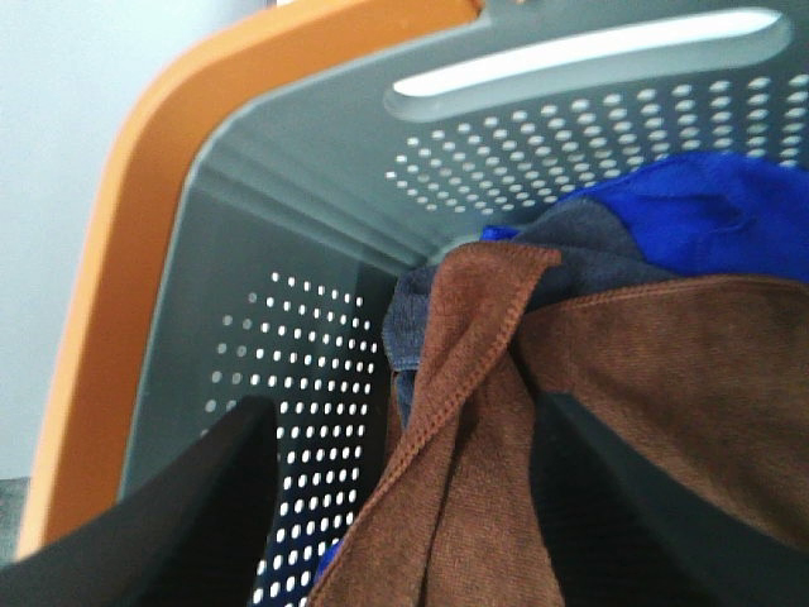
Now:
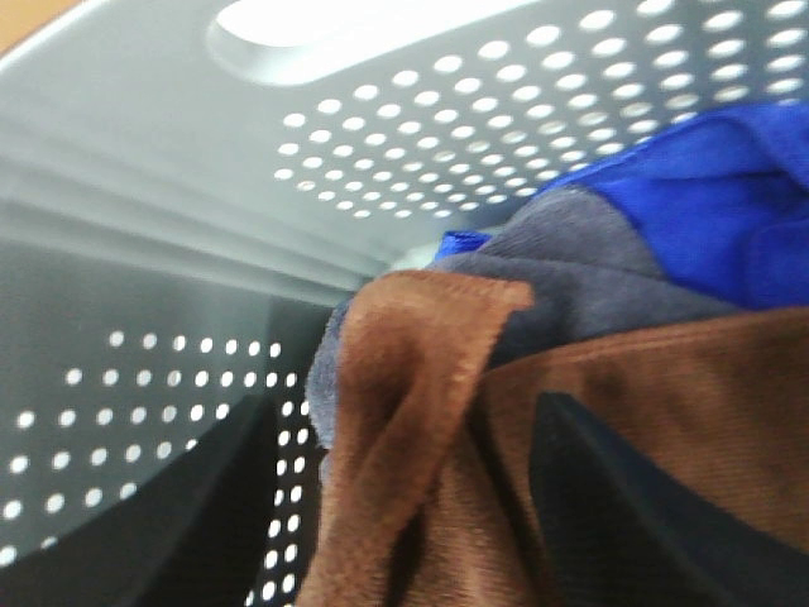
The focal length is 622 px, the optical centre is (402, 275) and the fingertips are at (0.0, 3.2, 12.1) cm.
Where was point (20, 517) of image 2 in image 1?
[219, 383]
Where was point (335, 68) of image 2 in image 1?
[451, 113]
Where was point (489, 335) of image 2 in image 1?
[535, 279]
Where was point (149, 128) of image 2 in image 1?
[323, 141]
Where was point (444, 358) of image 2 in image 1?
[506, 291]
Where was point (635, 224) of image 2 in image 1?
[625, 225]
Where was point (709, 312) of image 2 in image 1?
[668, 278]
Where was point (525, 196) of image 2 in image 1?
[549, 202]
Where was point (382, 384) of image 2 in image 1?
[460, 310]
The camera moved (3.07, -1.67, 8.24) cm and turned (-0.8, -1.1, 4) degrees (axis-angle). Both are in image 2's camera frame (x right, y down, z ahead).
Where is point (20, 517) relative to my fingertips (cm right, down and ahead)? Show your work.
Same point in image 1: (219, 383)
Lens distortion: small
Without the rotation = (219, 383) rotated by (0.8, 1.1, -4) degrees = (240, 386)
Disparity in x = 240 − 20 = 220 px
Pixels from centre = 240 − 402 = -162 px
Depth = (focal length × move right − pixels from centre × move ahead) ÷ disparity = (622 × 3.07 − (-162) × 8.24) ÷ 220 = (1909.54 − (-1334.88)) ÷ 220 = 3244.42 ÷ 220 = 14.7 cm
Right of the camera = (x − centre x) × depth ÷ focal length = (20 − 402) × 14.7 ÷ 622 = -9.0 cm
Down from the camera = (y − centre y) × depth ÷ focal length = (517 − 275) × 14.7 ÷ 622 = 5.7 cm
Offset = (right, down, depth) − fingertips = (-9.0, 5.7, 14.7) − (0.0, 3.2, 12.1) = (-9.0, 2.5, 2.6) cm
Between the fingers? no
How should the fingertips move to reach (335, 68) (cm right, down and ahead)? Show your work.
Same point in image 1: (451, 113)
Lens distortion: small
Without the rotation = (451, 113) rotated by (0.8, 1.1, -4) degrees = (451, 100)
Disparity in x = 451 − 335 = 116 px
Pixels from centre = 451 − 402 = 49 px
Depth = (focal length × move right − pixels from centre × move ahead) ÷ disparity = (622 × 3.07 − 49 × 8.24) ÷ 116 = (1909.54 − 403.76) ÷ 116 = 1505.78 ÷ 116 = 13.0 cm
Right of the camera = (x − centre x) × depth ÷ focal length = (335 − 402) × 13.0 ÷ 622 = -1.4 cm
Down from the camera = (y − centre y) × depth ÷ focal length = (68 − 275) × 13.0 ÷ 622 = -4.3 cm
Offset = (right, down, depth) − fingertips = (-1.4, -4.3, 13.0) − (0.0, 3.2, 12.1) = (-1.4, -7.5, 0.9) cm
Between the fingers? no
